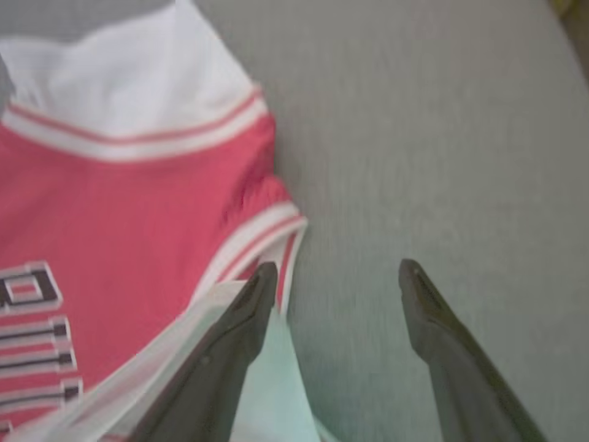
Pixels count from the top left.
Guess how far the surface at x=65, y=24 is from the lens. Answer in mm. Leave out the unit.
Answer: 255
How far is the surface at x=487, y=247 from me, looking through this camera (mm)? Leave out the unit.
Answer: 193
How far off is the surface at x=125, y=307 from whoever took this picture (mm)? Leave out the unit.
Answer: 180
Find the real distance, not the image one, between the surface at x=189, y=193 and the surface at x=464, y=279. Answer in mm. Leave out the unit.
Answer: 185
How far from the surface at x=213, y=59 is the surface at x=65, y=24 (mm)? Leave out the unit.
Answer: 130
What distance is the surface at x=464, y=279 from the camera at (mm)? Leave out the unit.
Answer: 186
Please report the distance between the lens and the surface at x=346, y=193. Answer in mm. Leave out the unit.
Answer: 203
